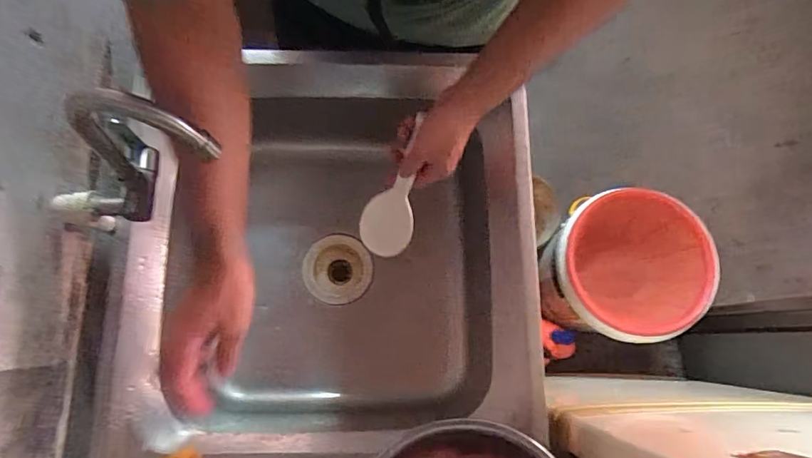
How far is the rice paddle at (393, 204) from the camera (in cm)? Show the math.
Edge pixels: (416, 114), (402, 252)
Actual size ≈ 17.6 cm
Size in the image = √((416 − 402)² + (252 − 114)²) = 139 px
Focal length ≈ 500 px
Distance = focal length × actual size ÷ size in the image = 500 × 17.6 ÷ 139 = 63.3 cm
